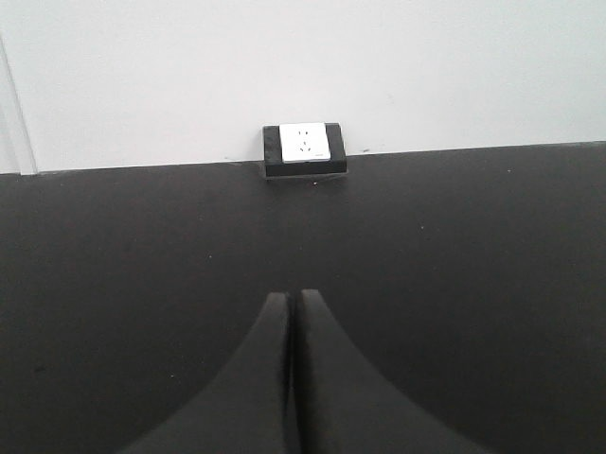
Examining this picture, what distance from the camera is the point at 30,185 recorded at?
2.668 ft

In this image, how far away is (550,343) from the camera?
0.438 m

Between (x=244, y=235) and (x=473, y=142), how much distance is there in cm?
54.0

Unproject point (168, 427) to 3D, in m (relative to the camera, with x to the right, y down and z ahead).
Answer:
(-0.017, 0.030, 0.064)

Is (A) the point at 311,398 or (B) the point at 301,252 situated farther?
(B) the point at 301,252

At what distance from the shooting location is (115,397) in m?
0.393

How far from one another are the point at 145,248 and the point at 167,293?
4.54 inches

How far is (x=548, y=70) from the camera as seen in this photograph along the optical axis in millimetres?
878

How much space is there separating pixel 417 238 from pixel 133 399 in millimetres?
394

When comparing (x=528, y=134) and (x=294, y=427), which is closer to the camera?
(x=294, y=427)

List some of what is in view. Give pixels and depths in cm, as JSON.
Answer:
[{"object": "socket", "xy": [305, 151], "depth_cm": 82.8}]

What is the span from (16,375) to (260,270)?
262mm

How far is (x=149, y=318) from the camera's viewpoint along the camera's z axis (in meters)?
0.484

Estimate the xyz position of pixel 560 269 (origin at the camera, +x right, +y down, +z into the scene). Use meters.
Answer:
(0.310, 0.074, 0.550)

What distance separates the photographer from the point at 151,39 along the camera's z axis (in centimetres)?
78.5

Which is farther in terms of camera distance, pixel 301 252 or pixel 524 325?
pixel 301 252

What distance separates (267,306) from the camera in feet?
0.346

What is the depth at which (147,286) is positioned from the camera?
537 mm
